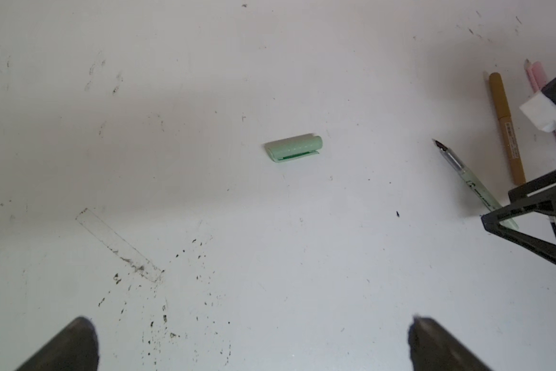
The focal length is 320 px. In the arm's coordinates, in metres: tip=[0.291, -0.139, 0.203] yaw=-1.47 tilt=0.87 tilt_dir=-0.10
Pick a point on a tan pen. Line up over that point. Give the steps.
Tan pen: at (502, 108)
Spot straight below the gripper: (200, 309)
Error right in the picture ≈ 0.361 m
Error up in the picture ≈ 0.209 m
Picture right, in the arm's axes = (cos(yaw), sin(yaw)) = (cos(-1.47), sin(-1.47)) = (0.101, -0.995)
Picture up, in the arm's axes = (-sin(yaw), cos(yaw)) = (0.995, 0.101)
Move = error right × picture right + error up × picture up = 0.361 × (0.101, -0.995) + 0.209 × (0.995, 0.101) = (0.244, -0.338) m
Target = tip + move = (0.291, -0.139) + (0.244, -0.338) = (0.535, -0.477) m
Distance to move = √(0.244² + (-0.338)²) = 0.417 m
Already lined up (within 0.02 m)? 0.417 ≥ 0.02, so no
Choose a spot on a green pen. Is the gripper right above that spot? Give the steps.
Green pen: at (464, 172)
Spot straight below the gripper: (200, 309)
Error right in the picture ≈ 0.287 m
Error up in the picture ≈ 0.129 m
Picture right, in the arm's axes = (cos(yaw), sin(yaw)) = (cos(-1.47), sin(-1.47)) = (0.101, -0.995)
Picture up, in the arm's axes = (-sin(yaw), cos(yaw)) = (0.995, 0.101)
Move = error right × picture right + error up × picture up = 0.287 × (0.101, -0.995) + 0.129 × (0.995, 0.101) = (0.157, -0.273) m
Target = tip + move = (0.291, -0.139) + (0.157, -0.273) = (0.448, -0.412) m
Distance to move = √(0.157² + (-0.273)²) = 0.315 m
Lined up (within 0.02 m)? 0.315 ≥ 0.02, so no
